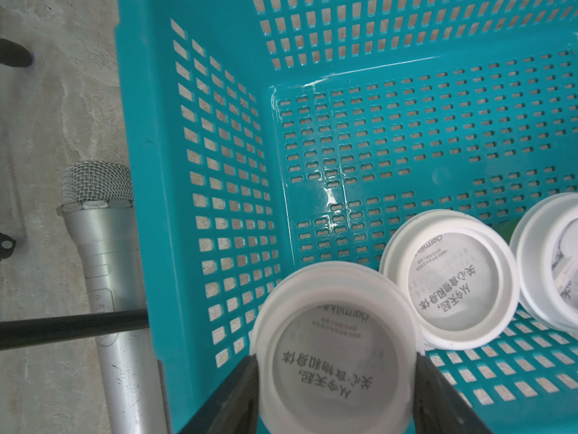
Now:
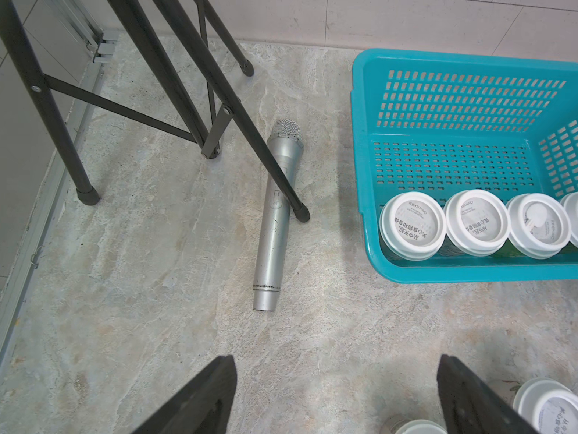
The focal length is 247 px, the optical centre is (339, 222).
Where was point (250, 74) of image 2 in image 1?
[26, 62]
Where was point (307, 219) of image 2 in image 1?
hidden
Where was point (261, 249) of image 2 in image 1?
[112, 412]
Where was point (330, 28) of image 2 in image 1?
out of view
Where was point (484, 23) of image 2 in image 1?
out of view
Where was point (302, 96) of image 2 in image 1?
hidden
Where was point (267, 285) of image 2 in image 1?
out of view
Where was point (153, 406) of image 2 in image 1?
out of view
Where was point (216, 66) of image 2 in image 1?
out of view
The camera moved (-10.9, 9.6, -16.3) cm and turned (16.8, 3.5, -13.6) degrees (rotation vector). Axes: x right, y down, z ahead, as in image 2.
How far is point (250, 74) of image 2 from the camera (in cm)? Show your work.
In image 1: (26, 62)
Lens distortion: small, but non-square pixels can throw off triangulation
Estimated depth ≈ 39.3 cm
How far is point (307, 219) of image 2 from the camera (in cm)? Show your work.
In image 1: hidden, so can't triangulate
Estimated depth ≈ 32.6 cm
